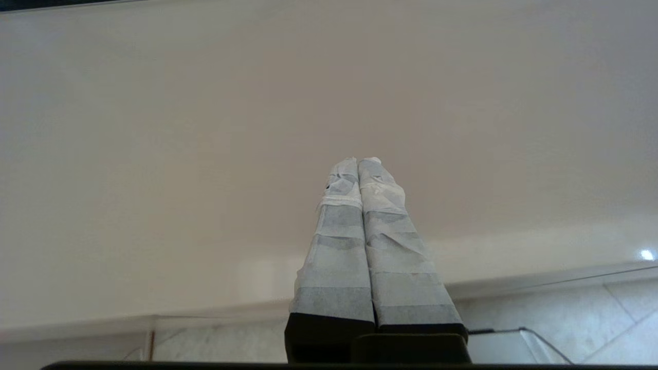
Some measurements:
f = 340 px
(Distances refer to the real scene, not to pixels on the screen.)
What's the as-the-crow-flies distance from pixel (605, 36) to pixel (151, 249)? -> 38.4 cm
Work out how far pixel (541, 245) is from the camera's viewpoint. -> 21.3 cm
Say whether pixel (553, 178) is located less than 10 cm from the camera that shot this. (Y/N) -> N
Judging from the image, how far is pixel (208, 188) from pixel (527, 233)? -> 21.6 cm
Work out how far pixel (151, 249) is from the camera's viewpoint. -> 22.1 cm
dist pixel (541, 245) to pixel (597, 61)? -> 16.4 cm
